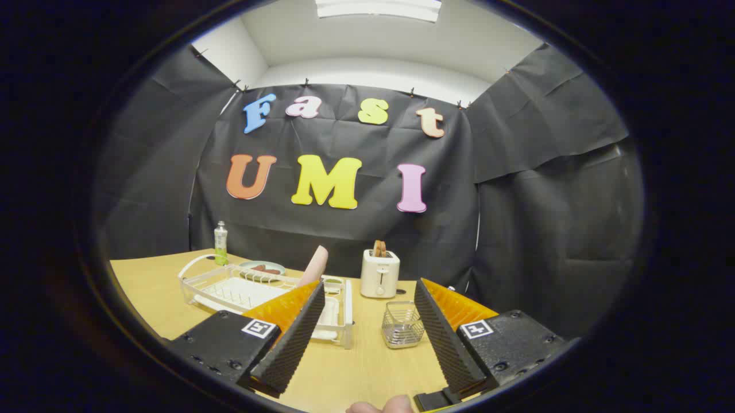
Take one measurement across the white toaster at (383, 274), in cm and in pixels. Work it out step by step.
True size ≈ 12.2 cm
Opposite edges: (361, 272), (398, 276)
Size in pixels = √((398 − 361)² + (276 − 272)²) = 37 px
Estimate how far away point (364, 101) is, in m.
1.032
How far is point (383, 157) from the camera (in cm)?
100.7
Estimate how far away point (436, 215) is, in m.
1.002
